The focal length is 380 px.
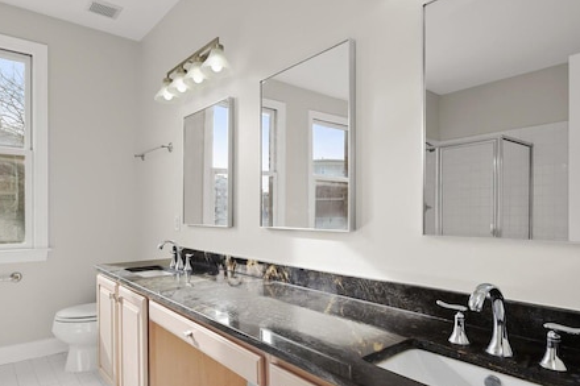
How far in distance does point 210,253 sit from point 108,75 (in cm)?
212

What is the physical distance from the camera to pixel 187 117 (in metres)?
2.77

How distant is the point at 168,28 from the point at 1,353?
113 inches

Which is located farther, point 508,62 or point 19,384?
point 19,384

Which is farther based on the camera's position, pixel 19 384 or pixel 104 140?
pixel 104 140

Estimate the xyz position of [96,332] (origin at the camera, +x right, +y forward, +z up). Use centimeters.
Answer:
(-140, 272, -101)

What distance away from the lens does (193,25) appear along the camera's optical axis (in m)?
2.76

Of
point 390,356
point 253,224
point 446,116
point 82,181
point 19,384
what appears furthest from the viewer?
point 82,181

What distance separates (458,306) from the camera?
1.20 meters

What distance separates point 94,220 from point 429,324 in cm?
307

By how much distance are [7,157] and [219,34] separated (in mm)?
2014

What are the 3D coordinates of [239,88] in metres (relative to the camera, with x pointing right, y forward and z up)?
(-0.30, 2.28, 0.61)

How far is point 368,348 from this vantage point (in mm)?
1033

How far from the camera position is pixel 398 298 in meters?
1.39

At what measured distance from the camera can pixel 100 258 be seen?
3.39 meters

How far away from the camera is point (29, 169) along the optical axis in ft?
10.1

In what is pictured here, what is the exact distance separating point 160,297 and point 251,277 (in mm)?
541

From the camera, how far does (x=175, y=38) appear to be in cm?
300

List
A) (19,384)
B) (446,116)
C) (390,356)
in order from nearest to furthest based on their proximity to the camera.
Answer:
(390,356) → (446,116) → (19,384)

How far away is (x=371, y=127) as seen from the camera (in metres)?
1.53

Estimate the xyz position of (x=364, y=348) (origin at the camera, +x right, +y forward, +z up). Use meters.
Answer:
(0.20, 1.03, -0.42)

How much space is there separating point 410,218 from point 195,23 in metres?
2.17

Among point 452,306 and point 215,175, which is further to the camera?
point 215,175
